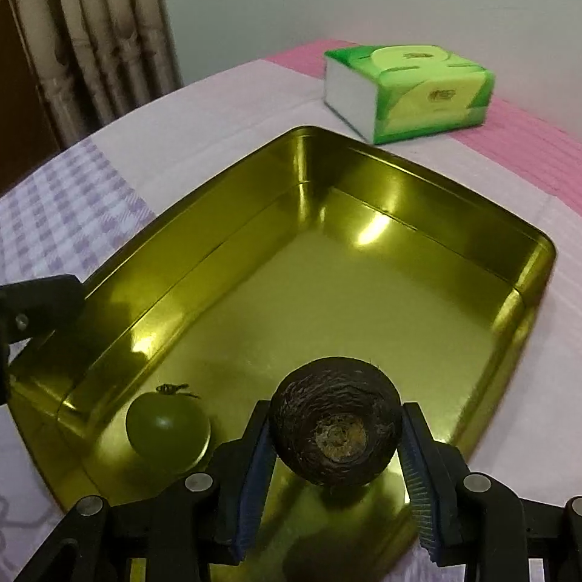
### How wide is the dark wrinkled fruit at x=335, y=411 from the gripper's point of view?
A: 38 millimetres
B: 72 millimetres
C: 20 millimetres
A

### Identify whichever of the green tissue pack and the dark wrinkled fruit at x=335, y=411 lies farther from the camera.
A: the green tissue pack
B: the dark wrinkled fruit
A

